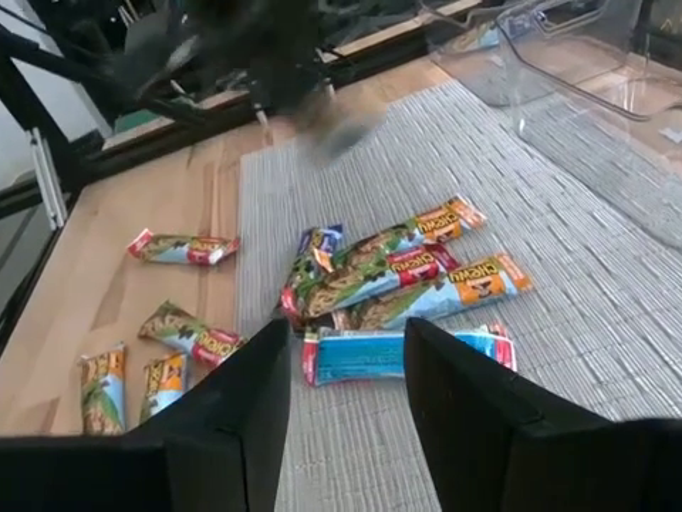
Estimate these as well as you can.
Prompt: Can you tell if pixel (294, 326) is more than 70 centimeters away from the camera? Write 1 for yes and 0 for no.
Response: 0

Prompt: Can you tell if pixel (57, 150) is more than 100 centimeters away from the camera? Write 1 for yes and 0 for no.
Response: 0

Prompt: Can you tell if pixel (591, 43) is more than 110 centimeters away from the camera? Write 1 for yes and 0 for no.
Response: 0

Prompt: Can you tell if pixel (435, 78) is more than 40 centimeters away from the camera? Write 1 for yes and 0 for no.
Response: 1

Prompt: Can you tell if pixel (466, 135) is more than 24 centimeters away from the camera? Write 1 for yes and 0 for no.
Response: 1

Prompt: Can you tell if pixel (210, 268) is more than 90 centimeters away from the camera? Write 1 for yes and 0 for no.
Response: 0

